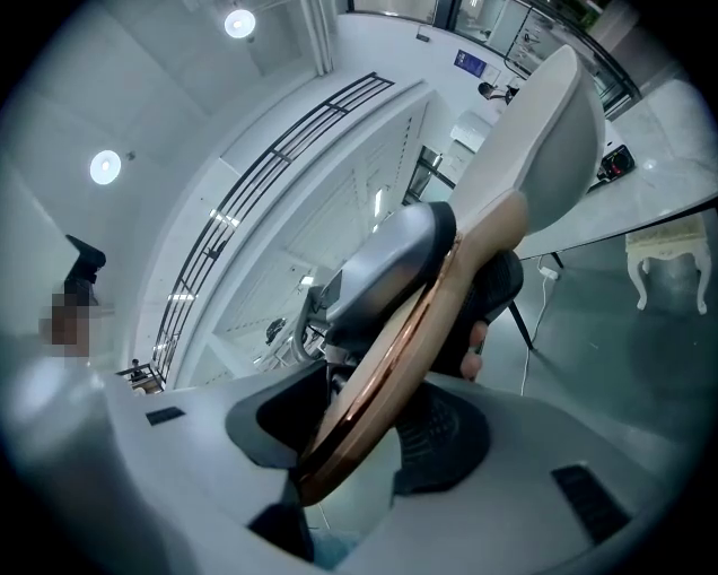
**From this vantage point, how far off is the spot at (408, 146) in m? No need to be exact. Number only.**
3.0

**Does the gap between the lens and the spot at (349, 198) exceed 2 meters?**
yes

**Straight-line distance, the spot at (312, 188) to the spot at (349, 198) in m? No need to be exact. Number only.**
1.4

